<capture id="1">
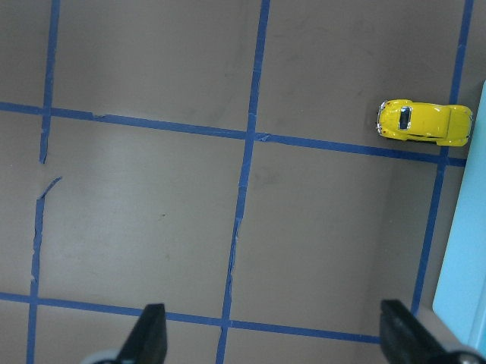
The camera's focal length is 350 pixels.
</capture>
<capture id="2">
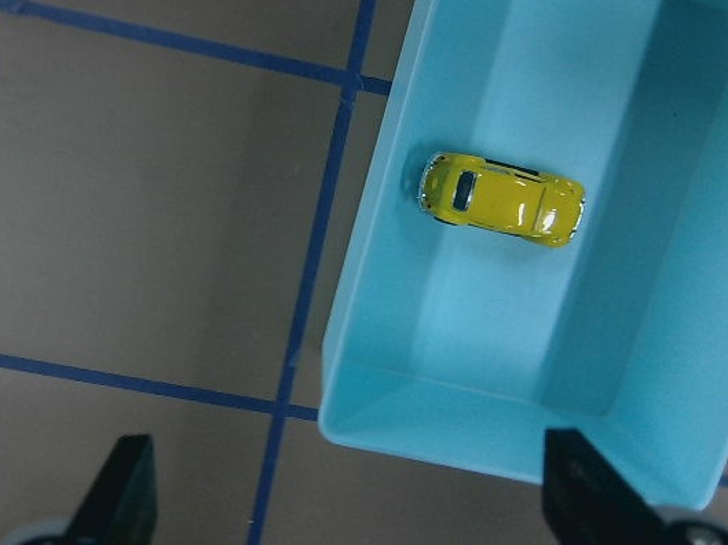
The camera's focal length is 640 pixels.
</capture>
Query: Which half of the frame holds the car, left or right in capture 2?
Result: right
